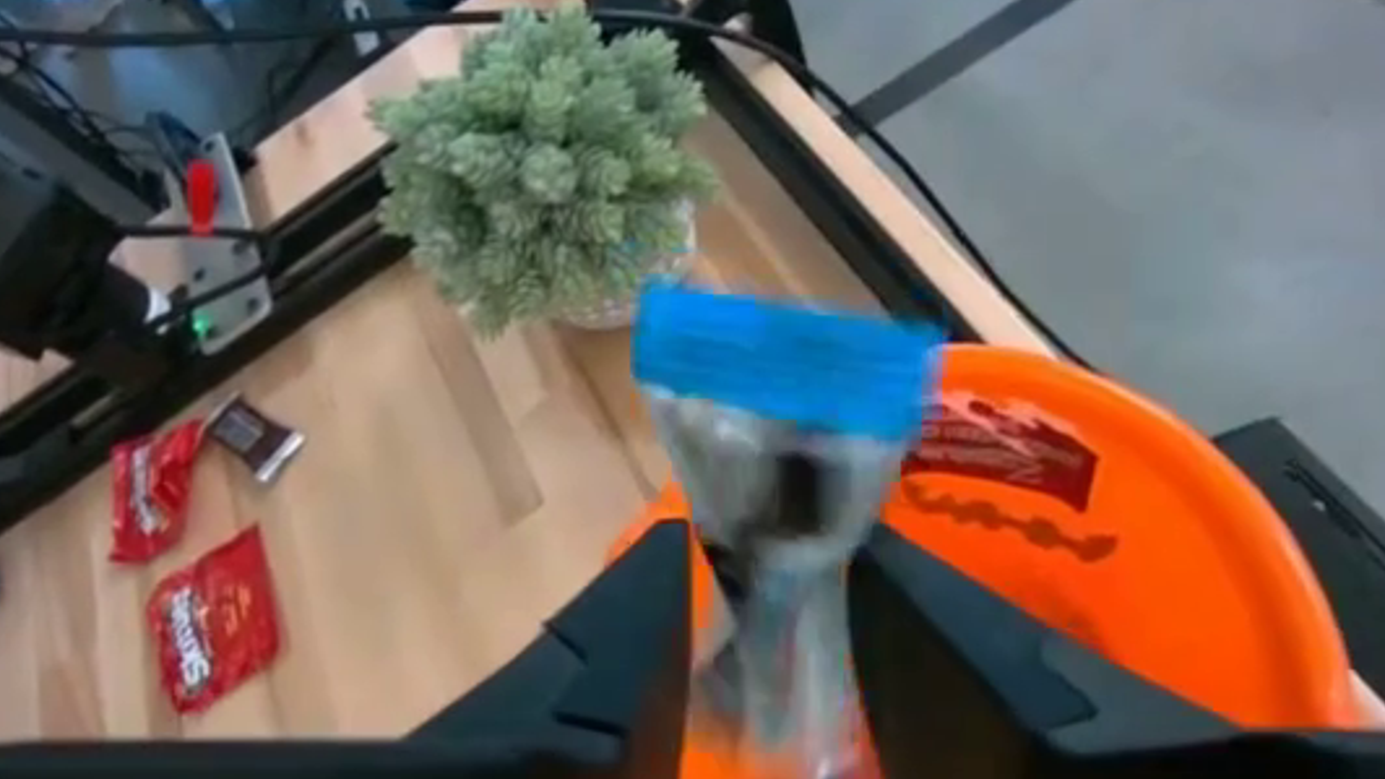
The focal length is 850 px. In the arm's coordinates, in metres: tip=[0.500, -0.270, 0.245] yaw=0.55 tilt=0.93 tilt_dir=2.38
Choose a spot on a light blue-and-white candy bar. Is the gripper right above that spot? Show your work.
Light blue-and-white candy bar: at (774, 527)
Going straight down, the gripper lands at: (790, 568)
Error right in the image ≈ 0.001 m
Error up in the image ≈ 0.000 m
Image right, in the arm's axes = (cos(yaw), sin(yaw)) = (cos(0.55), sin(0.55)) = (0.853, 0.523)
Image up, in the arm's axes = (-sin(yaw), cos(yaw)) = (-0.523, 0.853)
Move = error right × image right + error up × image up = 0.001 × (0.853, 0.523) + 0.000 × (-0.523, 0.853) = (0.001, 0.001) m
New position = tip + move = (0.500, -0.270) + (0.001, 0.001) = (0.501, -0.269) m
Length of the move = √(0.001² + 0.001²) = 0.001 m
Lined up (within 0.02 m)? 0.001 < 0.02, so yes
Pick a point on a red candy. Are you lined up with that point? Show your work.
Red candy: at (214, 621)
Going straight down, the gripper lands at: (790, 568)
Error right in the image ≈ -0.357 m
Error up in the image ≈ 0.092 m (measured parallel to the ground, though from here the point appears below the landing spot)
Image right, in the arm's axes = (cos(yaw), sin(yaw)) = (cos(0.55), sin(0.55)) = (0.853, 0.523)
Image up, in the arm's axes = (-sin(yaw), cos(yaw)) = (-0.523, 0.853)
Move = error right × image right + error up × image up = -0.357 × (0.853, 0.523) + 0.092 × (-0.523, 0.853) = (-0.353, -0.108) m
New position = tip + move = (0.500, -0.270) + (-0.353, -0.108) = (0.147, -0.378) m
Length of the move = √((-0.353)² + (-0.108)²) = 0.369 m
Lined up (within 0.02 m)? 0.369 ≥ 0.02, so no
